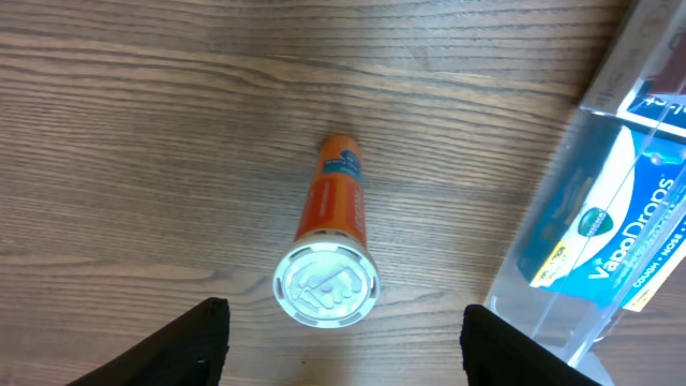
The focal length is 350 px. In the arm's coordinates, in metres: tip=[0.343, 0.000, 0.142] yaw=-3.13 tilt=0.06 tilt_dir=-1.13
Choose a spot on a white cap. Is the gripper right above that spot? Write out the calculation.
White cap: pixel (327, 285)
Going straight down, the gripper lands at: (342, 285)
Error right in the picture ~ -0.004 m
Error up in the picture ~ 0.000 m
Picture right, in the arm's axes = (cos(yaw), sin(yaw)) = (cos(-3.13), sin(-3.13)) = (-1.000, -0.012)
Picture up, in the arm's axes = (-sin(yaw), cos(yaw)) = (0.012, -1.000)
Move = error right * picture right + error up * picture up = -0.004 * (-1.000, -0.012) + 0.000 * (0.012, -1.000) = (0.004, 0.000) m
New position = tip + move = (0.343, 0.000) + (0.004, 0.000) = (0.347, 0.000) m
Distance to move = sqrt(0.004**2 + 0.000**2) = 0.004 m
Lined up (within 0.02 m)? 0.004 < 0.02, so yes
